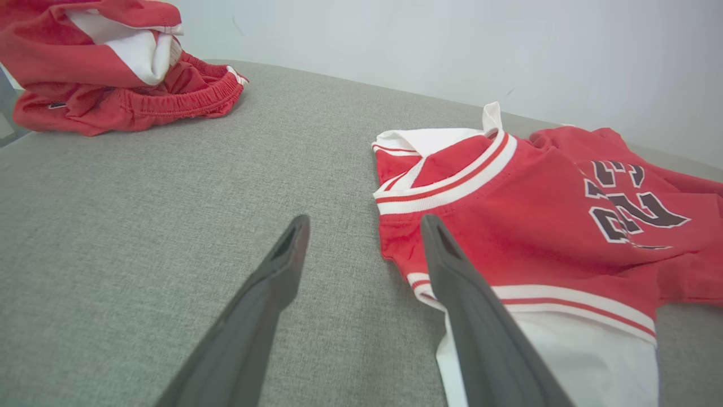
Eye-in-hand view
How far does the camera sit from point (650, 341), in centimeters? 14.7 cm.
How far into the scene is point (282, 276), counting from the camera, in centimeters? 8.3 cm.
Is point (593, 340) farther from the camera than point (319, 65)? No.
